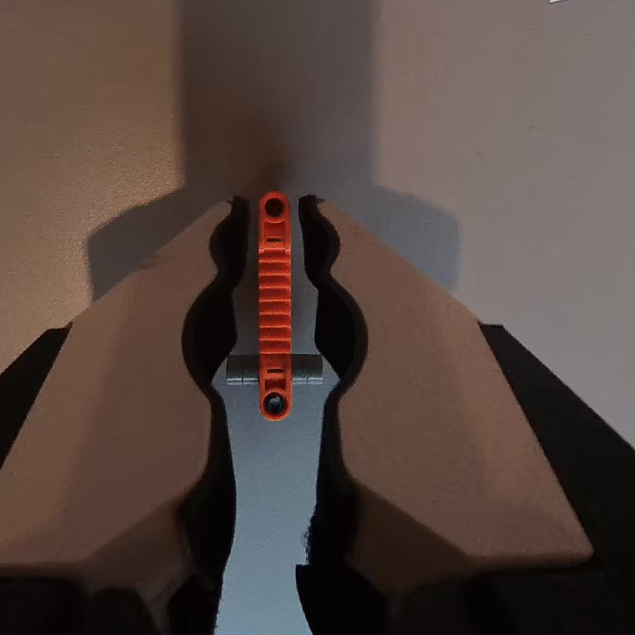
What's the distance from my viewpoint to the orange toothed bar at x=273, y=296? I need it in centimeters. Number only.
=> 13.7
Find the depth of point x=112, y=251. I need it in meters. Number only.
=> 0.156
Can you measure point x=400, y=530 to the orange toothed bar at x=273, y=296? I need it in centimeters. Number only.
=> 7.5
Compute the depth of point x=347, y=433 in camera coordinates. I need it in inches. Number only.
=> 3.2
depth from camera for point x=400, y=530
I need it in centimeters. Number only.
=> 7.0
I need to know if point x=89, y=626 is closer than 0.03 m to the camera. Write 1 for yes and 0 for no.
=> 0
